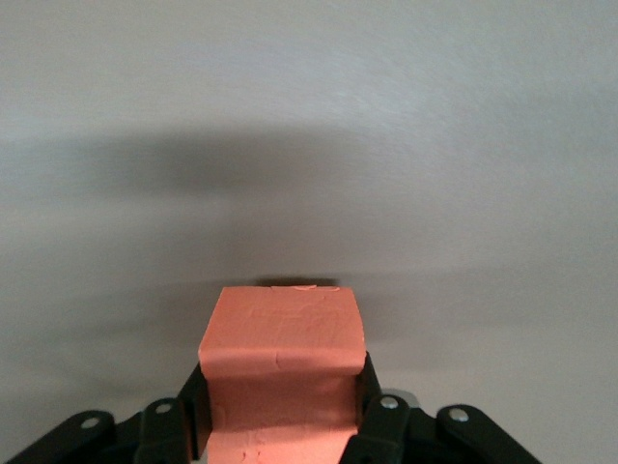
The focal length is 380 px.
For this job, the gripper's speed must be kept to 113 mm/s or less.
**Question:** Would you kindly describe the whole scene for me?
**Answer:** An orange block sits between two black gripper fingers at the bottom of the photo. Behind it is a plain grey surface with blurred shadows, and no other objects can be seen.

**Question:** Depth reading at the spot at pixel (x=432, y=274), in inches?
**Answer:** 7.8

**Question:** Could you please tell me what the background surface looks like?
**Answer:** It is a plain, smooth, light grey surface with some soft shadows on it.

**Question:** Is the spot at pixel (x=70, y=119) more remote from the camera than the spot at pixel (x=348, y=401)?
**Answer:** Yes

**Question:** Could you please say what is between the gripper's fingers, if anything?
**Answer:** An orange block.

**Question:** For this image, determine the depth of the orange block seen at (x=281, y=333). I need it in inches.
**Answer:** 5.7

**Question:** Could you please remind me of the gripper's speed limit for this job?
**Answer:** The gripper's speed limit is 113 mm/s.

**Question:** distance camera the spot at pixel (x=153, y=113)
I need it in inches.
**Answer:** 6.8

